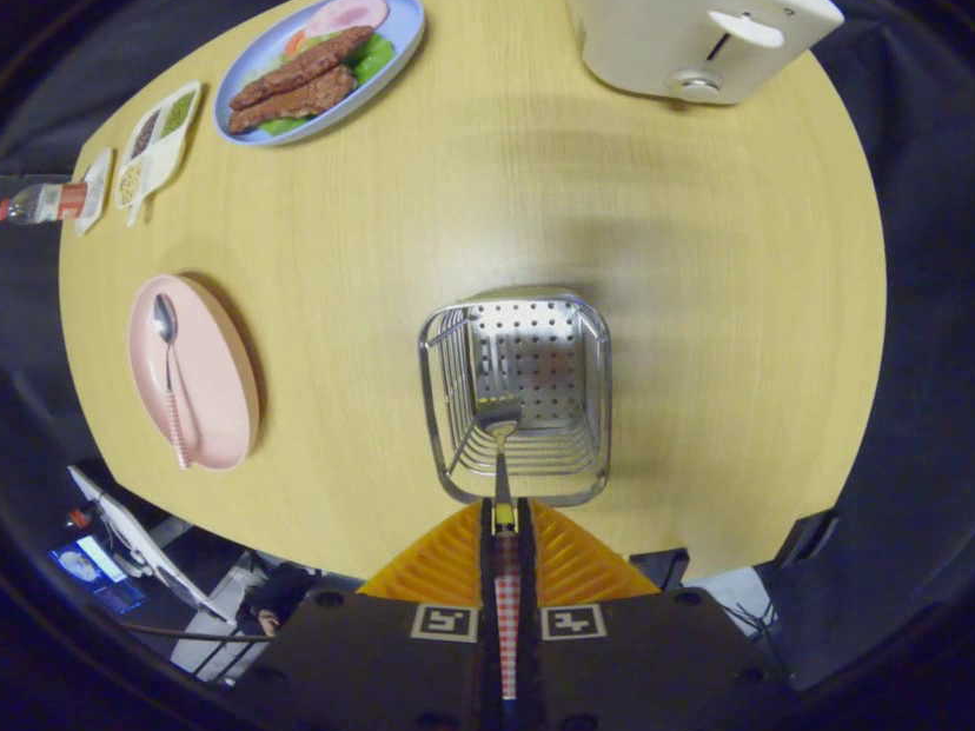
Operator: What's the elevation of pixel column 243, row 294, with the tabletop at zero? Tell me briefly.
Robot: Pixel column 243, row 294 is 0 mm above the tabletop.
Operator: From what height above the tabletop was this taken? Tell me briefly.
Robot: The camera is 243 mm above the tabletop.
